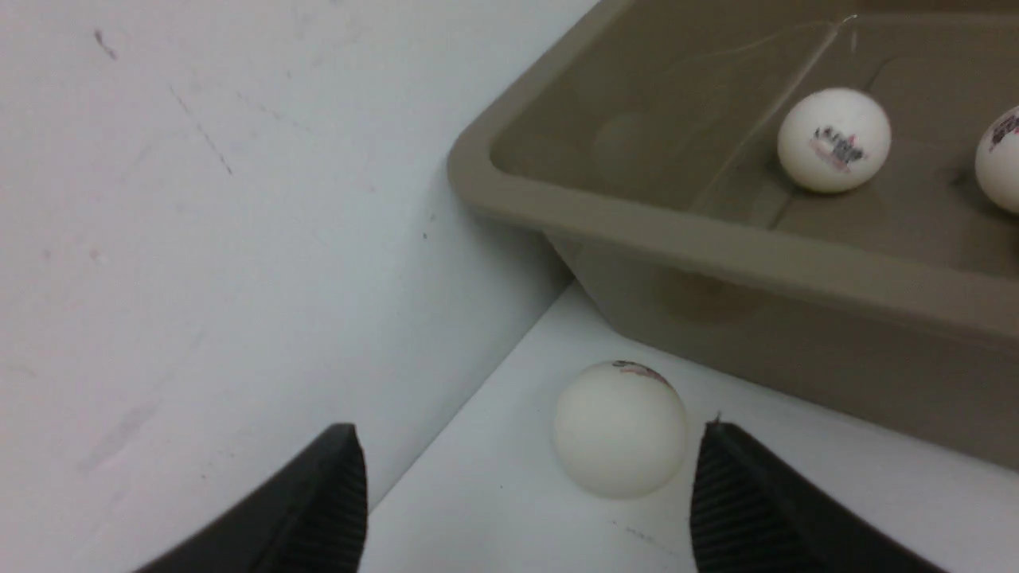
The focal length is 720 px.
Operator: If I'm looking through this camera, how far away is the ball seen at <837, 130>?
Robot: Approximately 28.1 cm
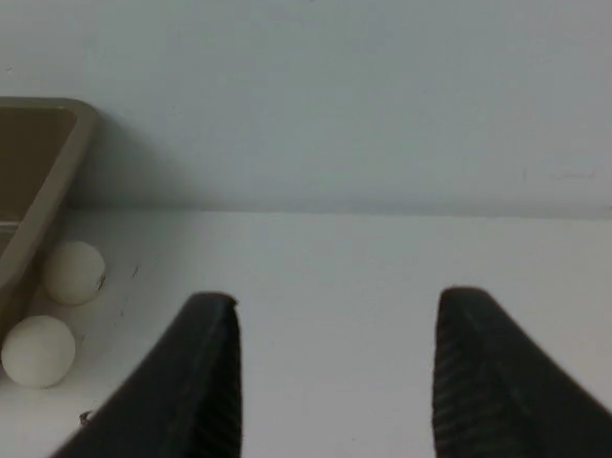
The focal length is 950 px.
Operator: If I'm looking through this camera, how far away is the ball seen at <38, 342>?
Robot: Approximately 52.7 cm
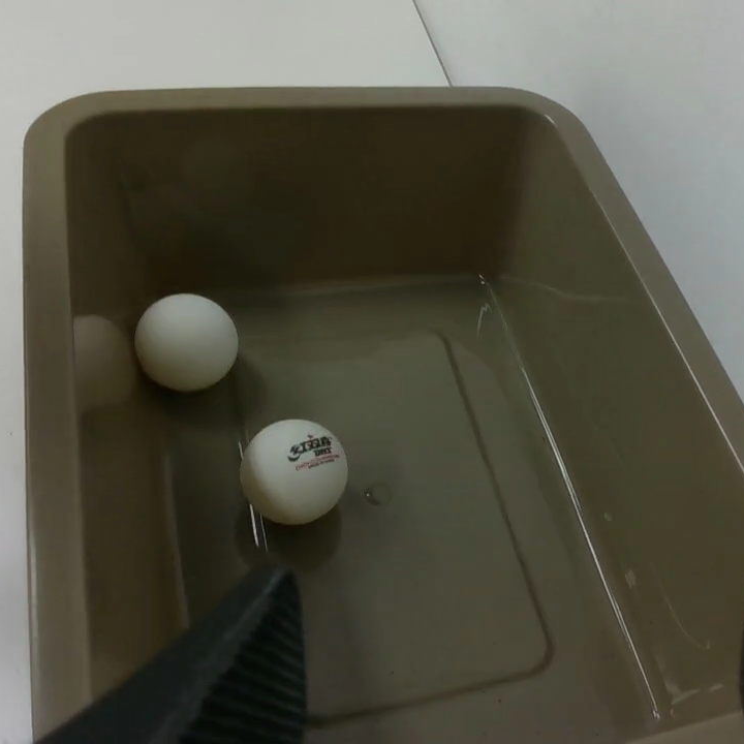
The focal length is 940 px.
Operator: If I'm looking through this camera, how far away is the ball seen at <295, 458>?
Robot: Approximately 33.7 cm
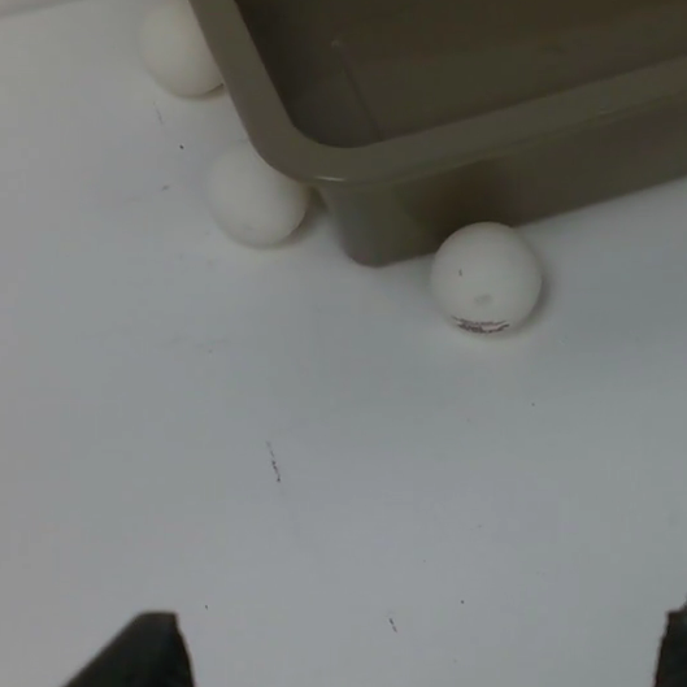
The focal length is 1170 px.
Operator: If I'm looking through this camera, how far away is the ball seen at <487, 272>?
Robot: Approximately 41.4 cm
